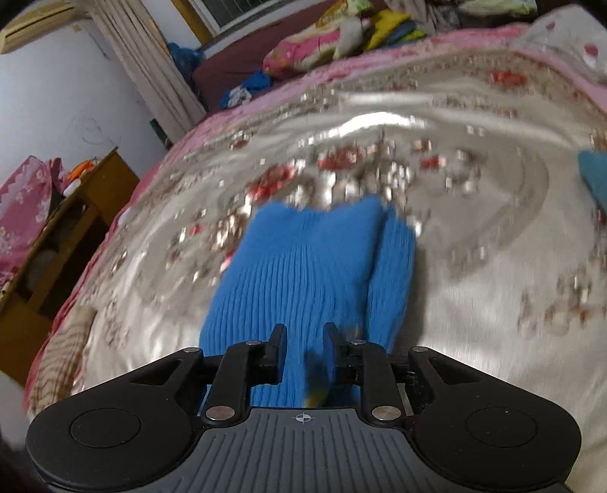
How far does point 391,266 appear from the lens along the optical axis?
0.708 feet

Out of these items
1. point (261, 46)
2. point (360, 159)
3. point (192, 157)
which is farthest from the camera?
point (261, 46)

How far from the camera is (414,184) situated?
32.6 cm

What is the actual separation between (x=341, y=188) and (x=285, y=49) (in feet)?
5.094

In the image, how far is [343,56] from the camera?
119.8 centimetres

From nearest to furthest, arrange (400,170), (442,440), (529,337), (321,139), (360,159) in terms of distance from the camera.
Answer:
(442,440)
(529,337)
(400,170)
(360,159)
(321,139)

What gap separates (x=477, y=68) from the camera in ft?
1.499

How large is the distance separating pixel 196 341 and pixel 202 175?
49.2 centimetres

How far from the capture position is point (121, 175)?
1348mm

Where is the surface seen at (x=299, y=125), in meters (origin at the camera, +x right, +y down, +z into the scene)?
(-0.011, -0.309, 0.586)

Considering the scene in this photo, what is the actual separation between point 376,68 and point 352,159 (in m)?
0.501

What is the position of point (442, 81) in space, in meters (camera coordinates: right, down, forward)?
(0.302, -0.393, 0.470)

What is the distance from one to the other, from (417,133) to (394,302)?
32.5cm

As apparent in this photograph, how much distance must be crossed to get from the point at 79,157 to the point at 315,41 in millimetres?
1787

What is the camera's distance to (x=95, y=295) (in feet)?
1.944

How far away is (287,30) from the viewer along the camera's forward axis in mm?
1472

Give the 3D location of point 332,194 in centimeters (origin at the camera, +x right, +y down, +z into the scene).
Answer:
(3.8, -9.4, 38.2)

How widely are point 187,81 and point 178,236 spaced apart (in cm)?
212.9

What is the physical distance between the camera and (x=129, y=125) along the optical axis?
1.873 metres

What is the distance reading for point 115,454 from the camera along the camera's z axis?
3.7cm

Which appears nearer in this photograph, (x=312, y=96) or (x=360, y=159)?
(x=360, y=159)

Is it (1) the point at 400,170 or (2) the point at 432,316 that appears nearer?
(2) the point at 432,316

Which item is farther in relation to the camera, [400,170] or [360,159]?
[360,159]
